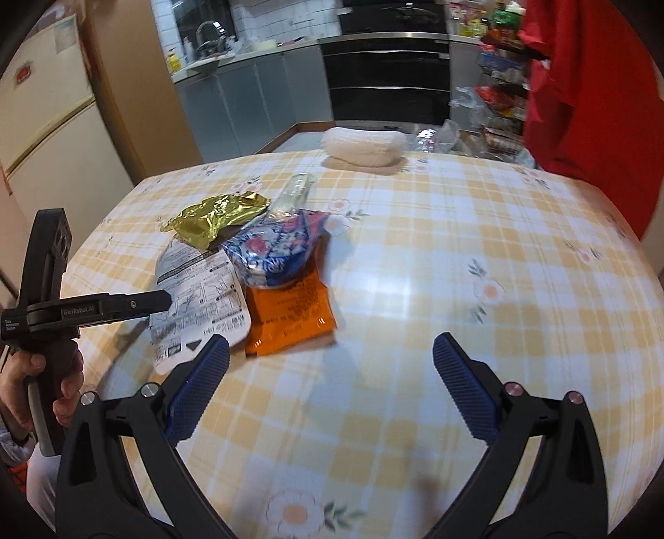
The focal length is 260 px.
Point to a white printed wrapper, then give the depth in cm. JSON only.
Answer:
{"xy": [199, 290], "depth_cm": 22.0}

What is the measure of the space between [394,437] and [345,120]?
2.061 m

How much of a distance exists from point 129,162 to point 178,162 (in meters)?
0.247

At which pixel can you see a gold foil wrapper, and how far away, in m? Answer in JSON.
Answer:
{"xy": [216, 219], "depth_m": 0.257}

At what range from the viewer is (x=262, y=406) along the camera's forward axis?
162mm

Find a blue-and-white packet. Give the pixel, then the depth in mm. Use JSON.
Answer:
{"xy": [274, 252], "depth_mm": 202}

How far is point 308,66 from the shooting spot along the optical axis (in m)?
1.477

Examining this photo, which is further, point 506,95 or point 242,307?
point 506,95

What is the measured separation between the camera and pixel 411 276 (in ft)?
0.725

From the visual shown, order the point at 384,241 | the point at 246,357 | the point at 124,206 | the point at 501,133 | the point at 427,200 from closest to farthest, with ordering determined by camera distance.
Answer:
the point at 246,357, the point at 384,241, the point at 427,200, the point at 124,206, the point at 501,133

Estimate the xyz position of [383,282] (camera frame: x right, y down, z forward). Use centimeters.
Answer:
(4.4, 1.5, 22.1)

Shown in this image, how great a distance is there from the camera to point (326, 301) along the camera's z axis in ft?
0.673

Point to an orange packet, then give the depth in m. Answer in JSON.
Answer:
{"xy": [291, 315], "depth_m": 0.203}

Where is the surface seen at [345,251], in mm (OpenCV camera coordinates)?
(13, -15, 253)

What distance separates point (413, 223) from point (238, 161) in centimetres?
39.4

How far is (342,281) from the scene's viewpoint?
0.229m

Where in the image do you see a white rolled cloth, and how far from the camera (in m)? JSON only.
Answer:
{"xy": [365, 146], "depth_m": 0.345}

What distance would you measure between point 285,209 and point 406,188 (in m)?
0.157

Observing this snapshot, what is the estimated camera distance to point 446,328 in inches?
7.17

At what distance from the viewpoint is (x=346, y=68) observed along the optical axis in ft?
4.665

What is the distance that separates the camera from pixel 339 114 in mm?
1745

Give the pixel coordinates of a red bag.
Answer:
(581, 103)

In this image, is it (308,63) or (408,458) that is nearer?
(408,458)
